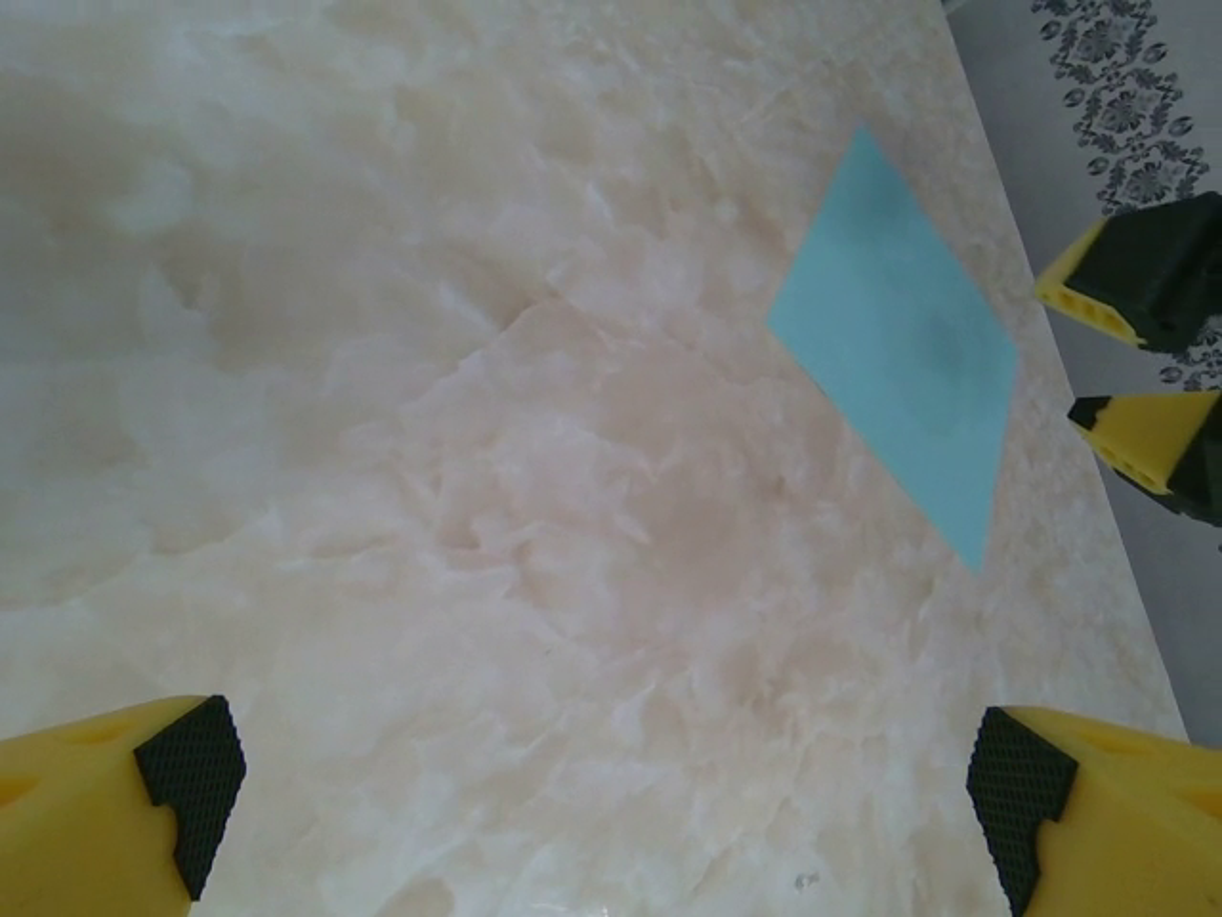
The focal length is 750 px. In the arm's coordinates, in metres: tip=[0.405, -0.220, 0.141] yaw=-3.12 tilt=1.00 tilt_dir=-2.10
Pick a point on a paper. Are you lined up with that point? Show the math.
Paper: at (881, 314)
Going straight down, the gripper lands at: (288, 732)
Error right in the picture ≈ 0.289 m
Error up in the picture ≈ 0.221 m
Picture right, in the arm's axes = (cos(yaw), sin(yaw)) = (cos(-3.12), sin(-3.12)) = (-1.000, -0.022)
Picture up, in the arm's axes = (-sin(yaw), cos(yaw)) = (0.022, -1.000)
Move = error right × picture right + error up × picture up = 0.289 × (-1.000, -0.022) + 0.221 × (0.022, -1.000) = (-0.284, -0.227) m
New position = tip + move = (0.405, -0.220) + (-0.284, -0.227) = (0.121, -0.447) m
Length of the move = √((-0.284)² + (-0.227)²) = 0.364 m
Lined up (within 0.02 m)? 0.364 ≥ 0.02, so no
